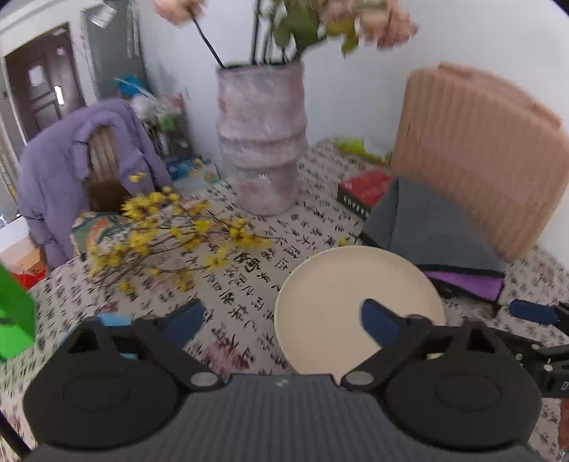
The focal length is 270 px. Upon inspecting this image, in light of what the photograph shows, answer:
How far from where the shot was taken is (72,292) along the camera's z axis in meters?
0.328

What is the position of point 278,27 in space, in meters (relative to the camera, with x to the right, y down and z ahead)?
(-0.007, -0.247, 0.243)

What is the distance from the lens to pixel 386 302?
30.9 cm

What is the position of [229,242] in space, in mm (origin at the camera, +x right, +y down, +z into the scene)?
(-84, 10, 398)

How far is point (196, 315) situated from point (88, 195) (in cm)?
90.5

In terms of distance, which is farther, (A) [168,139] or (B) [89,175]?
(A) [168,139]

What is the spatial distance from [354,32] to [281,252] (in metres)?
0.309

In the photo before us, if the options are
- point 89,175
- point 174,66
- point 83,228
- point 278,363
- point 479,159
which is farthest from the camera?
point 174,66

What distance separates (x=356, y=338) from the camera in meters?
0.277

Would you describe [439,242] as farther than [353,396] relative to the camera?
Yes

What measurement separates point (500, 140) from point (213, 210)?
1.556 ft

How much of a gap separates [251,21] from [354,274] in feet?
3.077

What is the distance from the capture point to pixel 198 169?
1529 millimetres

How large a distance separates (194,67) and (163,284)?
1388 mm

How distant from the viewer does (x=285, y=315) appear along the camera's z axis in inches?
11.78

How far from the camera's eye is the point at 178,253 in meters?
0.386

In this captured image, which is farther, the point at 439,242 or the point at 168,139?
the point at 168,139

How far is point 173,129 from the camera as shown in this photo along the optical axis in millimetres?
1592

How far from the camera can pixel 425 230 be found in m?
0.318

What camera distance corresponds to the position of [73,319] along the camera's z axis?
293mm

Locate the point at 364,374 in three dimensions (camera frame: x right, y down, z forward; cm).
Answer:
(2.1, 3.6, 6.1)

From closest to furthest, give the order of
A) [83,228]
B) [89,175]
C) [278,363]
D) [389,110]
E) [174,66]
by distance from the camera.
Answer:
[278,363], [389,110], [83,228], [89,175], [174,66]

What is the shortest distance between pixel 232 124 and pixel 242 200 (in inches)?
5.54
